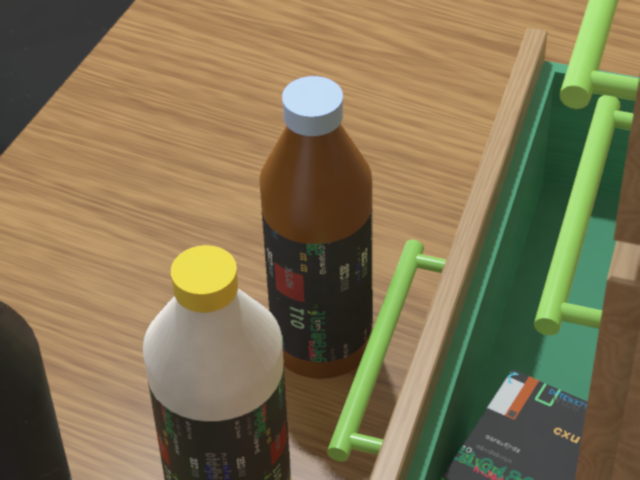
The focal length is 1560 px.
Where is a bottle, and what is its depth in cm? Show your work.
Position in the image: (318, 234)
Opposite edges: (263, 229), (372, 225)
Apparent size = sqrt((372 - 263)^2 + (229 - 225)^2) = 109 px
True size: about 5.8 cm
Distance from the camera = focal length * true size / apparent size = 1560 * 5.8 / 109 = 83.0 cm
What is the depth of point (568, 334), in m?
0.888
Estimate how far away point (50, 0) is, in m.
2.492
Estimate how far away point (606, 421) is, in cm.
47.0
